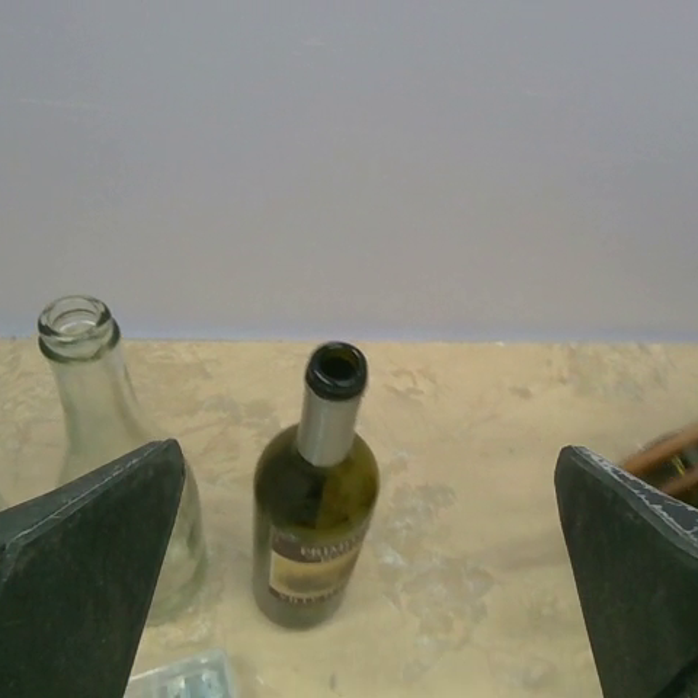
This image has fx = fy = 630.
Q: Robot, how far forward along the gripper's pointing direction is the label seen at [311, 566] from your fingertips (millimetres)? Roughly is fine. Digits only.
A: 75
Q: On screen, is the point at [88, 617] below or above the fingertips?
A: Below
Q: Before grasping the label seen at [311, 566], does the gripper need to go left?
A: Yes
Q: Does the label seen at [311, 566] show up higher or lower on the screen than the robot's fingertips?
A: Lower
